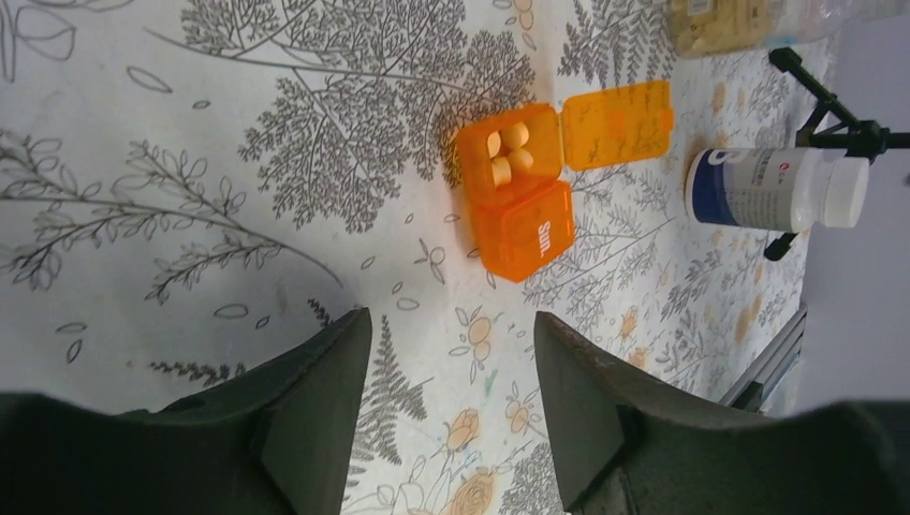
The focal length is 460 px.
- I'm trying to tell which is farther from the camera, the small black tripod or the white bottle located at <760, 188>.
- The small black tripod
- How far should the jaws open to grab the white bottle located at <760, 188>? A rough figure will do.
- 2 in
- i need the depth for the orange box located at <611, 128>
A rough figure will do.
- 7 in
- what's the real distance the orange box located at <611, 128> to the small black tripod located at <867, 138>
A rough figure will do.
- 15 in
